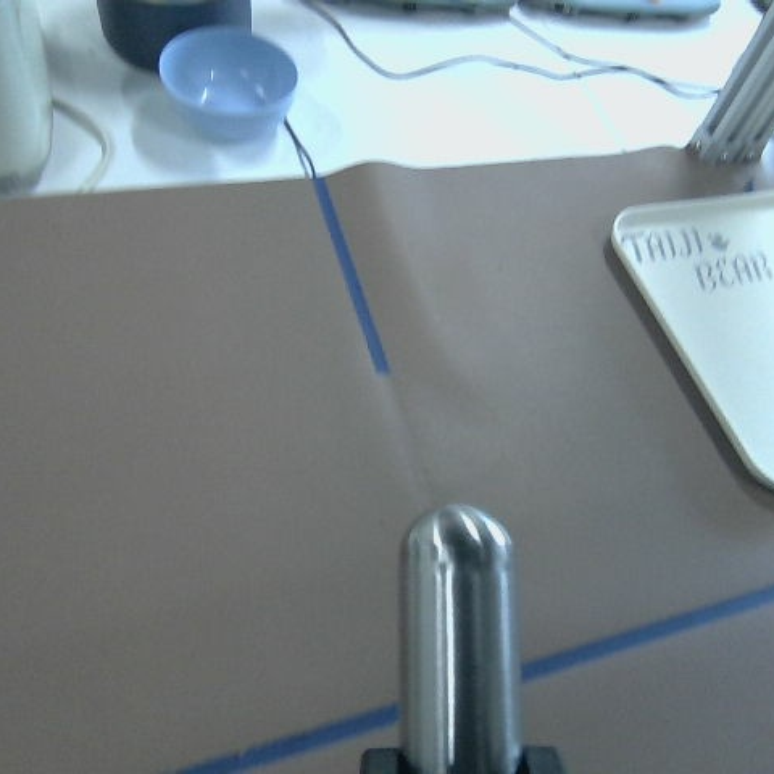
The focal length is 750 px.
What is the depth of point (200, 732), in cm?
37.2
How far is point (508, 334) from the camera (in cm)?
55.2
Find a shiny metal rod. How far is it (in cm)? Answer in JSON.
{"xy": [460, 652], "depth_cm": 13.5}
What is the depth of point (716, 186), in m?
0.694
